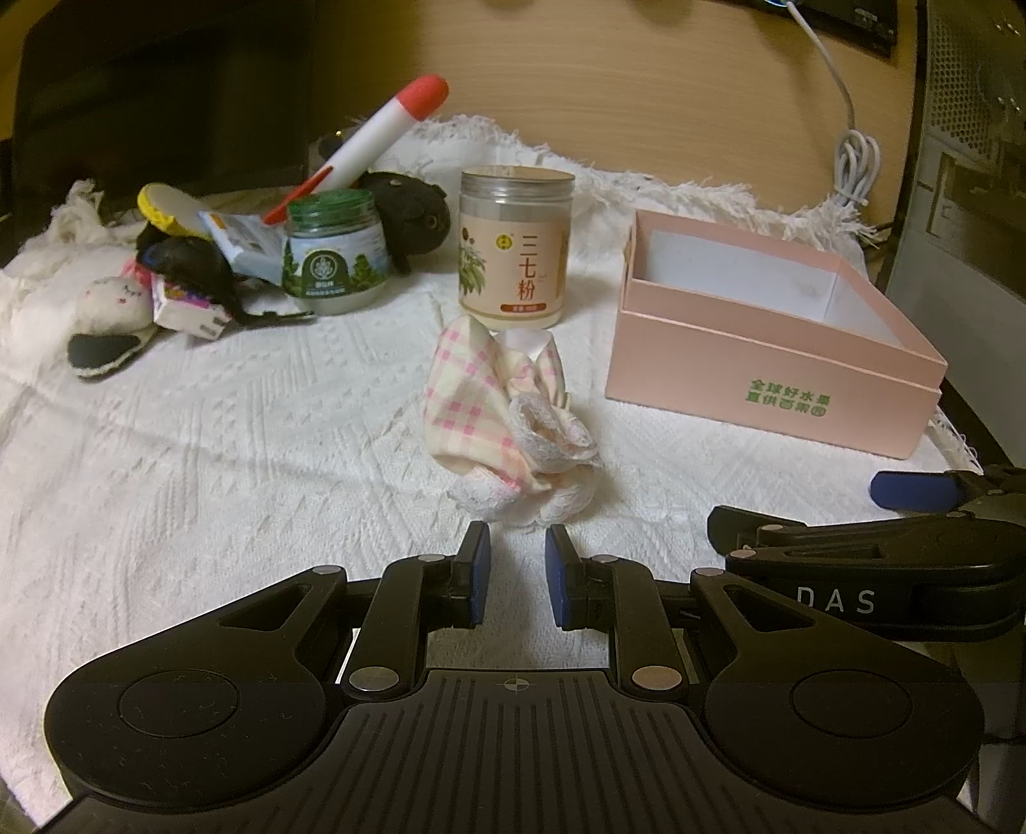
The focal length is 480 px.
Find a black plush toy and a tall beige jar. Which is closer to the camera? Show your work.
Black plush toy: at (410, 206), depth ~ 33.8 cm
Tall beige jar: at (513, 251), depth ~ 28.0 cm
Depths: 28.0 < 33.8
Closer: tall beige jar
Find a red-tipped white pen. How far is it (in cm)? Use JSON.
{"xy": [372, 147], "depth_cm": 31.4}
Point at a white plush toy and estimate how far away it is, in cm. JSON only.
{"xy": [109, 301], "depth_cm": 25.1}
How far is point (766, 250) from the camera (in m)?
0.35
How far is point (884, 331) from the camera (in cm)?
26.2
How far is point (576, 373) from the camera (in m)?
0.27
